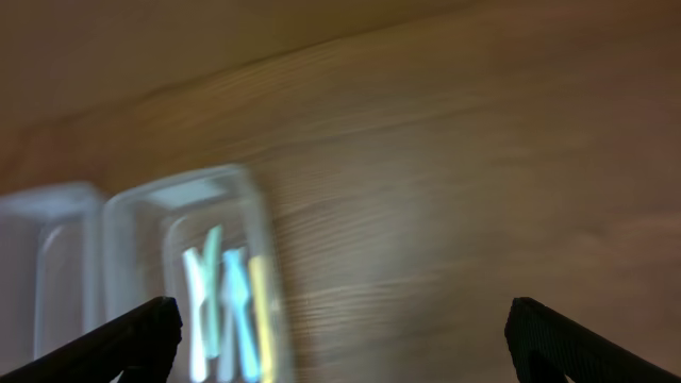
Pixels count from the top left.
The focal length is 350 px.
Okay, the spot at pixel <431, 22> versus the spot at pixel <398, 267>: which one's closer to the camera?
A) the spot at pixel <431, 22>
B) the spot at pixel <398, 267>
B)

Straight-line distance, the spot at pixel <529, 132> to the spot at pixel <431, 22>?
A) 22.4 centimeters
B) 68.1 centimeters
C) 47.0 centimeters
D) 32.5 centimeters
A)

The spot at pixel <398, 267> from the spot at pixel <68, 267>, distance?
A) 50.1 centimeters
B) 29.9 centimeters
A)

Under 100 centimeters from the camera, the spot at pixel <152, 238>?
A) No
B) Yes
B)

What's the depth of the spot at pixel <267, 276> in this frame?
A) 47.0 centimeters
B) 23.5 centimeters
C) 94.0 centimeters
A)

